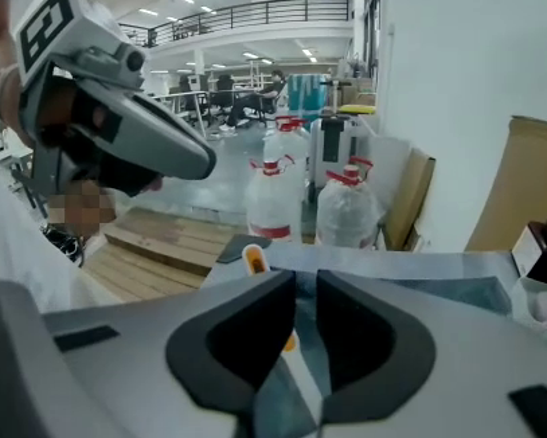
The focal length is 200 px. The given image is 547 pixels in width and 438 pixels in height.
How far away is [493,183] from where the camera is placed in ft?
0.999

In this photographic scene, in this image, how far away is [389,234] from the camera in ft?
3.104

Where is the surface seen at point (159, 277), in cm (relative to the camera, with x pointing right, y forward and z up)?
(-65.1, 112.7, -34.9)

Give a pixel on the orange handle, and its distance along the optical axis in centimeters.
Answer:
(254, 261), 26.1 centimeters

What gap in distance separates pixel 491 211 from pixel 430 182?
39.3cm

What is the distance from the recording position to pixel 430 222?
2.148 ft

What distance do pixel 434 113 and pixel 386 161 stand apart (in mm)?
338

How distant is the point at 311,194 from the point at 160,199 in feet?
4.177

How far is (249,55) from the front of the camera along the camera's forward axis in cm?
492.2

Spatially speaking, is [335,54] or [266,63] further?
[266,63]

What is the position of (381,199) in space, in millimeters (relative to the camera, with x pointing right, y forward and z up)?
(563, 970, 87)

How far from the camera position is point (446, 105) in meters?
0.473

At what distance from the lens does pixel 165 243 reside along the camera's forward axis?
1256 mm

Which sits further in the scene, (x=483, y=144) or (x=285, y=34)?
(x=285, y=34)

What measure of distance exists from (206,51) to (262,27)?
2096mm

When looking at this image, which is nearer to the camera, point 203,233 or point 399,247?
point 399,247

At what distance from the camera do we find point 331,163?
1.107 meters

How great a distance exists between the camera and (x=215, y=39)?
4.566 meters
